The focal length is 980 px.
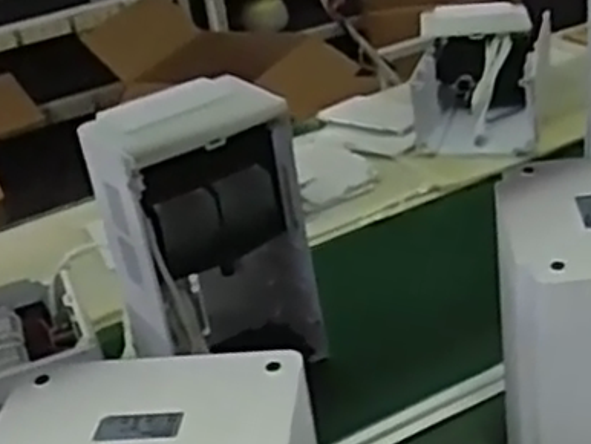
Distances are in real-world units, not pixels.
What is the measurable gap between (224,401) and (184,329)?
0.471m

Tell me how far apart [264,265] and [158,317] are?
235mm

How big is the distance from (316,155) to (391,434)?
0.692 m

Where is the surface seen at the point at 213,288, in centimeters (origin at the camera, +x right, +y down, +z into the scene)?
(-10.7, 8.8, 129.4)

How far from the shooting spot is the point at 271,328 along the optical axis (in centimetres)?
126.3

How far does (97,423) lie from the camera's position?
24.19 inches

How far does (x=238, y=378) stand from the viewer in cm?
62.9

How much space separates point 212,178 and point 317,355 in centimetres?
31.0

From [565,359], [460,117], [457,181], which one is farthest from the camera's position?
[460,117]

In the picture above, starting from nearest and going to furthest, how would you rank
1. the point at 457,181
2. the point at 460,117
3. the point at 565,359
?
the point at 565,359
the point at 457,181
the point at 460,117

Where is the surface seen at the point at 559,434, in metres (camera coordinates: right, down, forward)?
(0.209, 0.168, 0.753)

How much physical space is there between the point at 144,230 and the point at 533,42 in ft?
2.875

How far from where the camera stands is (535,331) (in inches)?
27.92

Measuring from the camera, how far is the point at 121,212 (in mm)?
1041

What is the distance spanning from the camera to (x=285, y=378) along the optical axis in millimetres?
629

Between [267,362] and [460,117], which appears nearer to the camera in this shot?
[267,362]

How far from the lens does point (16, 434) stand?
0.614 m

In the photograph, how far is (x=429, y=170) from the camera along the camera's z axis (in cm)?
158.1

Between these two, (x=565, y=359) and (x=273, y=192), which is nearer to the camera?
(x=565, y=359)

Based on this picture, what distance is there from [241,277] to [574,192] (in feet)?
1.929

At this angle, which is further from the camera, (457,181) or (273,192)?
(457,181)

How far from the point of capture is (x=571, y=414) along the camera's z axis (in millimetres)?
743

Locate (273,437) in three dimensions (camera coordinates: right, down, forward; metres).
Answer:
(-0.013, 0.128, 0.579)
